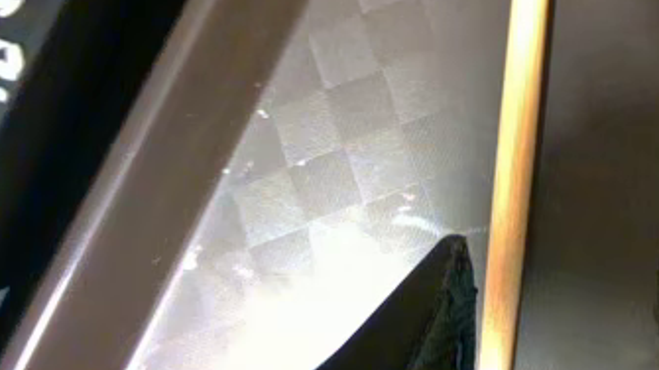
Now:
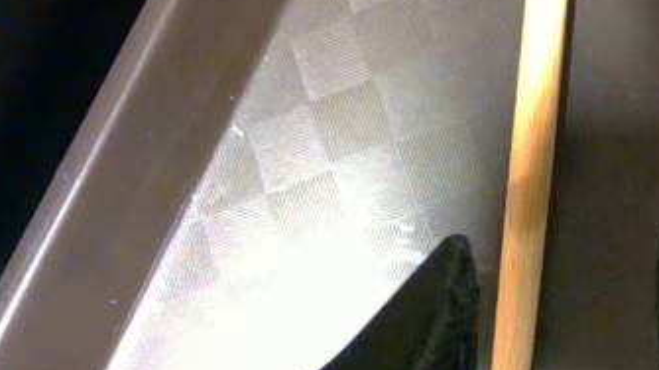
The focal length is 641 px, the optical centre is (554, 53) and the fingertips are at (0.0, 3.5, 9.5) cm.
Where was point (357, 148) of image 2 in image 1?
[367, 129]
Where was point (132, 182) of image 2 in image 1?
[174, 157]
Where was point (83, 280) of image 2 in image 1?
[132, 242]
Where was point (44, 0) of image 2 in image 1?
[107, 4]
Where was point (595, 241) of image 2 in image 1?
[573, 206]
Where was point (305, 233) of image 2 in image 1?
[320, 202]
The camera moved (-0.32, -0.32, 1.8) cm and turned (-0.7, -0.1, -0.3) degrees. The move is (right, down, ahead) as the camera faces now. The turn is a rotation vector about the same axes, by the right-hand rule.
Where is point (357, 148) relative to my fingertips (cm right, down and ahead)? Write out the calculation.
Match in image 1: (367, 129)
Lens distortion: small
Without the rotation = (367, 129) rotated by (0.7, 0.1, 0.3) degrees = (368, 120)
Disparity in y = 120 - 148 = -28 px
Pixels from centre = 120 - 53 = 67 px
Depth = (focal length * move down - pixels from centre * move ahead) / disparity = (641 * (-0.32) - 67 * 1.8) / (-28) = (-205.12 - 120.6) / (-28) = -325.72 / (-28) = 11.6 cm
Right of the camera = (x - centre x) * depth / focal length = (357 - 554) * 11.6 / 641 = -3.6 cm
Down from the camera = (y - centre y) * depth / focal length = (148 - 53) * 11.6 / 641 = 1.7 cm
From the fingertips = (right, down, depth) - fingertips = (-3.6, 1.7, 11.6) - (0.0, 3.5, 9.5) = (-3.6, -1.8, 2.1) cm
Would the fingertips close on that exact spot? no
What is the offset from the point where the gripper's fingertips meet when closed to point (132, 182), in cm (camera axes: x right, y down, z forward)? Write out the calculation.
Match in image 1: (174, 157)
Lens distortion: small
Without the rotation = (174, 157) rotated by (0.7, 0.1, 0.3) degrees = (176, 147)
Disparity in x = 176 - 132 = 44 px
Pixels from centre = 176 - 554 = -378 px
Depth = (focal length * move right - pixels from centre * move ahead) / disparity = (641 * (-0.32) - (-378) * 1.8) / 44 = (-205.12 - (-680.4)) / 44 = 475.28 / 44 = 10.8 cm
Right of the camera = (x - centre x) * depth / focal length = (132 - 554) * 10.8 / 641 = -7.1 cm
Down from the camera = (y - centre y) * depth / focal length = (182 - 53) * 10.8 / 641 = 2.2 cm
From the fingertips = (right, down, depth) - fingertips = (-7.1, 2.2, 10.8) - (0.0, 3.5, 9.5) = (-7.1, -1.3, 1.3) cm
Would the fingertips close on that exact spot? no
